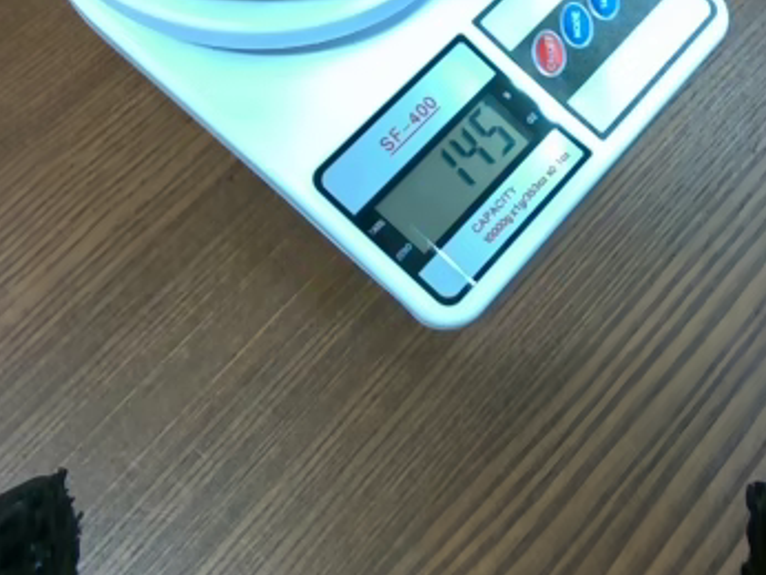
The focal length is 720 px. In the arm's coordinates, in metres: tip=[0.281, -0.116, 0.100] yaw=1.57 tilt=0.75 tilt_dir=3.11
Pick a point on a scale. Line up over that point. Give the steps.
Scale: pixel (432, 80)
Spot straight below the gripper: (411, 501)
Offset right in the image ≈ 0.004 m
Offset up in the image ≈ 0.122 m
Image right, in the arm's axes = (cos(yaw), sin(yaw)) = (cos(1.57), sin(1.57)) = (0.001, 1.000)
Image up, in the arm's axes = (-sin(yaw), cos(yaw)) = (-1.000, 0.001)
Move = offset right * image right + offset up * image up = 0.004 * (0.001, 1.000) + 0.122 * (-1.000, 0.001) = (-0.122, 0.004) m
Target = tip + move = (0.281, -0.116) + (-0.122, 0.004) = (0.159, -0.112) m
Distance to move = sqrt((-0.122)^2 + 0.004^2) = 0.122 m
Lined up before moving (within 0.02 m)? 0.122 >= 0.02, so no
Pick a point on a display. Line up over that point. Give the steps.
Display: pixel (481, 144)
Spot straight below the gripper: (411, 501)
Offset right in the image ≈ 0.019 m
Offset up in the image ≈ 0.103 m
Image right, in the arm's axes = (cos(yaw), sin(yaw)) = (cos(1.57), sin(1.57)) = (0.001, 1.000)
Image up, in the arm's axes = (-sin(yaw), cos(yaw)) = (-1.000, 0.001)
Move = offset right * image right + offset up * image up = 0.019 * (0.001, 1.000) + 0.103 * (-1.000, 0.001) = (-0.103, 0.019) m
Target = tip + move = (0.281, -0.116) + (-0.103, 0.019) = (0.178, -0.097) m
Distance to move = sqrt((-0.103)^2 + 0.019^2) = 0.105 m
Lined up before moving (within 0.02 m)? 0.105 >= 0.02, so no
